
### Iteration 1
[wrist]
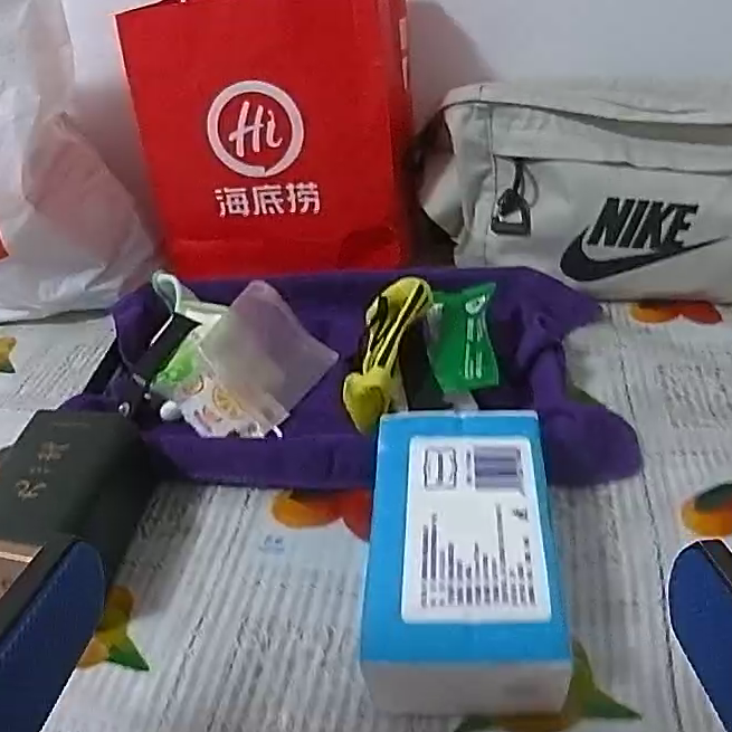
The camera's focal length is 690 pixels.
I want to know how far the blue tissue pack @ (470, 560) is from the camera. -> About 297 mm

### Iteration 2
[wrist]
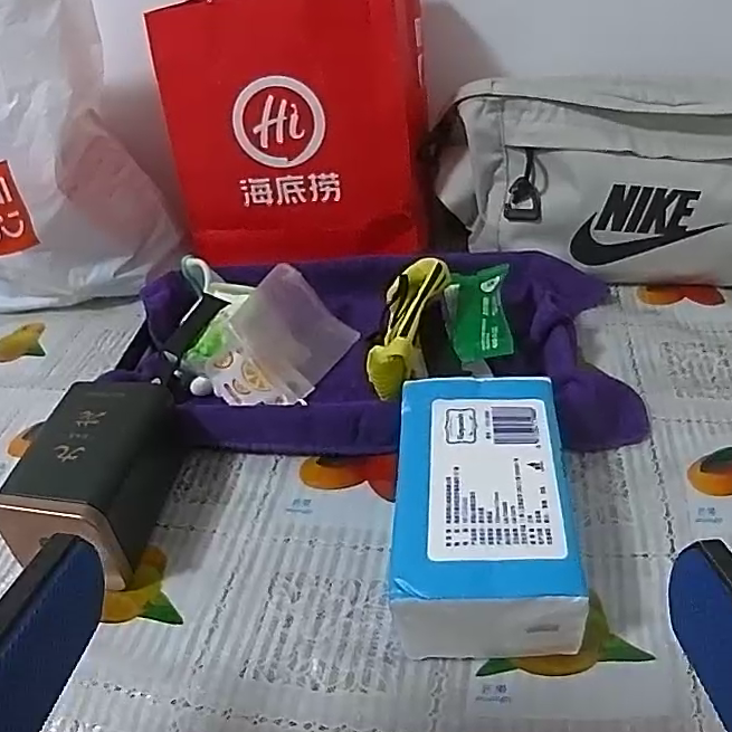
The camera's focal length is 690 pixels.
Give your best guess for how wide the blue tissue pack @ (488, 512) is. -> About 88 mm
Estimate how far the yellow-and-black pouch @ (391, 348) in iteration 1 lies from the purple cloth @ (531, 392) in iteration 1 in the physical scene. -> About 101 mm
